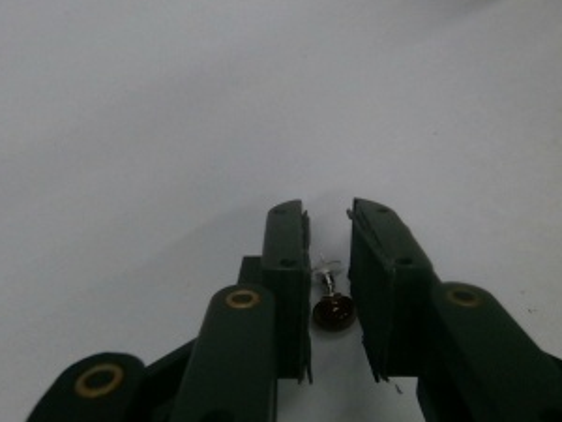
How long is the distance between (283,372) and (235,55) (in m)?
0.11

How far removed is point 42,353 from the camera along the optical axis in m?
0.10

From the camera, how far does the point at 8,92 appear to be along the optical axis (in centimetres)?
13.4

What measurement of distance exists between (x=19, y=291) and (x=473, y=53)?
0.17 metres

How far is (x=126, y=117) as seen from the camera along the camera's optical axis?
0.13 m

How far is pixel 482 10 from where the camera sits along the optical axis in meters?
0.16

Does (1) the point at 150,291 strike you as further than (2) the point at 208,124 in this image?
No

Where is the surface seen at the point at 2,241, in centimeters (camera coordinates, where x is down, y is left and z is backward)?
(0.8, 7.8, -11.3)

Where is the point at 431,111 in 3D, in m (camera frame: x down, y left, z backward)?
(-0.034, -0.051, -0.137)

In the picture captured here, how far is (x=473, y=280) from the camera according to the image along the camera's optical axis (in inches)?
4.43

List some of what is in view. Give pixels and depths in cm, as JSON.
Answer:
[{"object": "small screw", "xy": [334, 312], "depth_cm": 9.8}]

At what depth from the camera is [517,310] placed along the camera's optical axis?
4.31 inches

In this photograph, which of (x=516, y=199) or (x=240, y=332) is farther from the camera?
(x=516, y=199)

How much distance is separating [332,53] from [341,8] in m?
0.02

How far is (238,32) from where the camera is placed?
0.488 feet

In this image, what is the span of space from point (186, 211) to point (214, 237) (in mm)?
12

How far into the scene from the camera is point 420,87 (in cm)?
14.1

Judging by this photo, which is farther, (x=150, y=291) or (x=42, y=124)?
(x=42, y=124)
